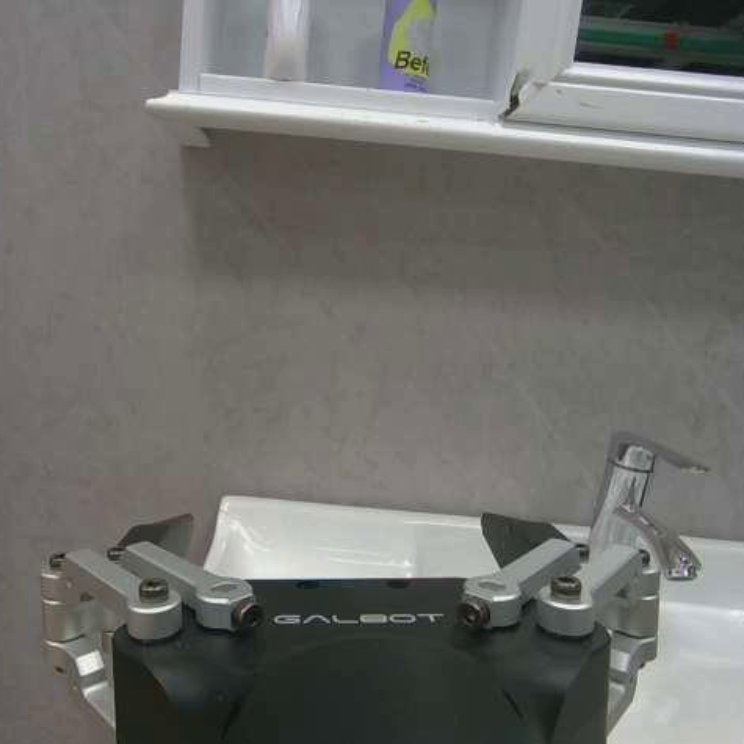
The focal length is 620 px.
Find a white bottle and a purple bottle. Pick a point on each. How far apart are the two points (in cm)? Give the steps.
White bottle: pixel (288, 43), depth: about 51.0 cm
Purple bottle: pixel (400, 77), depth: about 52.6 cm
Difference across the image: about 9.7 cm
Depth difference = 52.6 - 51.0 = 1.6 cm
Total distance = sqrt(difference across the image^2 + depth difference^2) = sqrt(9.7^2 + 1.6^2) = 9.8 cm
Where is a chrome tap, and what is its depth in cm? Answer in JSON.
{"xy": [622, 520], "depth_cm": 57.7}
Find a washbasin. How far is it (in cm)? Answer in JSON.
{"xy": [722, 689], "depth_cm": 56.1}
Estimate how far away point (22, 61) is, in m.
0.610
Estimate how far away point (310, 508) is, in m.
0.665
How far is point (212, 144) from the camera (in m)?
0.617
